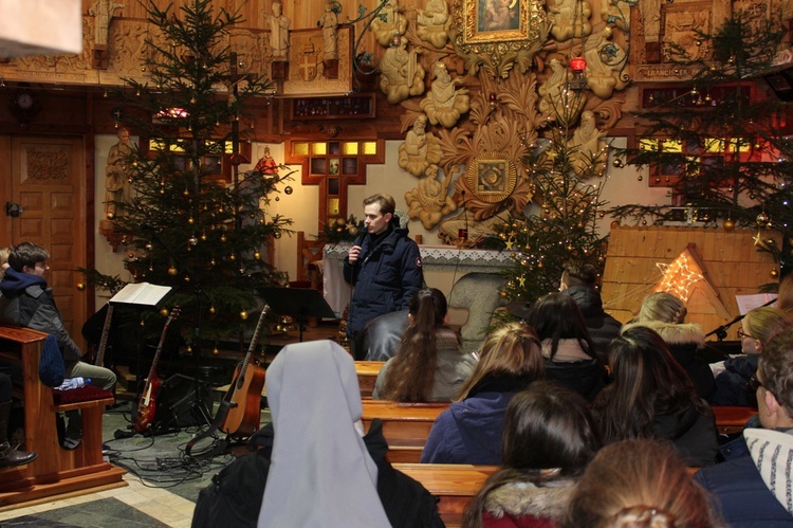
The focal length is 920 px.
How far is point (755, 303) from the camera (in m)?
6.06
